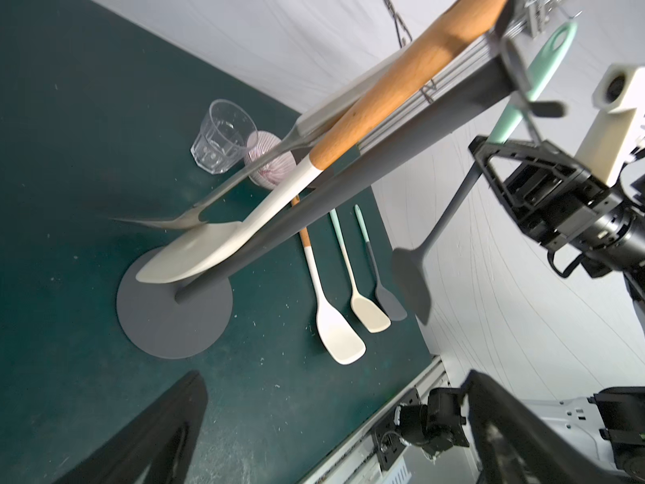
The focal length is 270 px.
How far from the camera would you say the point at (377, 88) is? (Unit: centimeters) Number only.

13.9

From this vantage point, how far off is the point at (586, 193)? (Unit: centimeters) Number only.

20.9

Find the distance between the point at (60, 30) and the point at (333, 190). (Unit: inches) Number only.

18.8

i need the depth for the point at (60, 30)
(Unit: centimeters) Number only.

38.1

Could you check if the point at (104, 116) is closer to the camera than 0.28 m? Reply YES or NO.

NO

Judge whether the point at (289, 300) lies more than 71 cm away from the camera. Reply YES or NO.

NO

